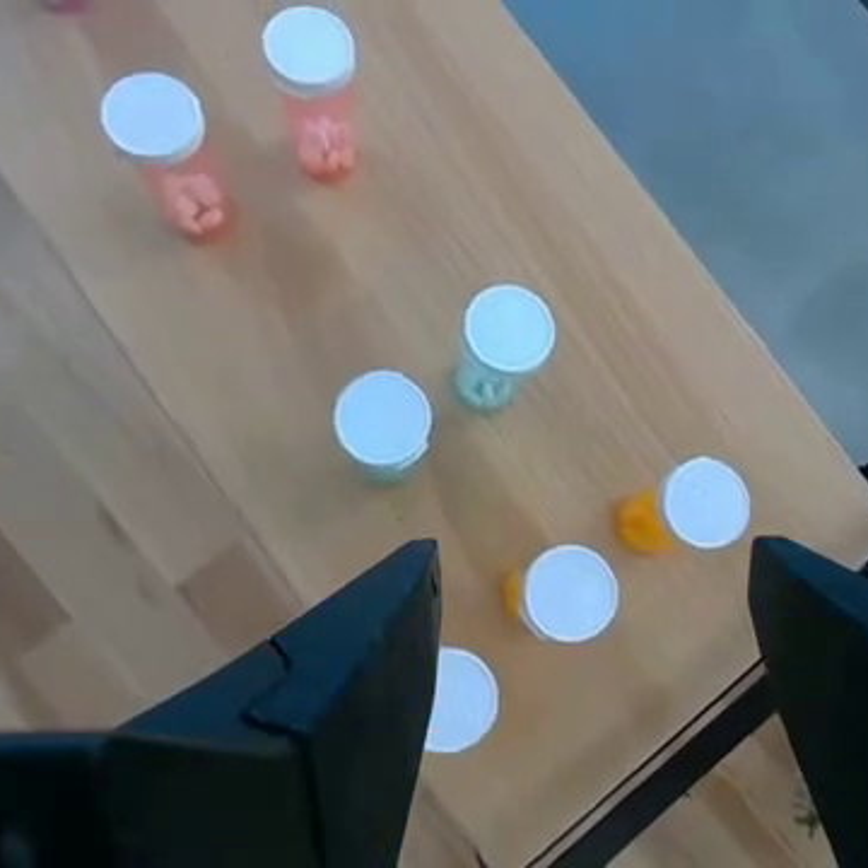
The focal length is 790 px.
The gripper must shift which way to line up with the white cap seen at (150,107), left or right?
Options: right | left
left
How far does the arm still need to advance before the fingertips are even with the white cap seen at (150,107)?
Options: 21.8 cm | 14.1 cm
14.1 cm
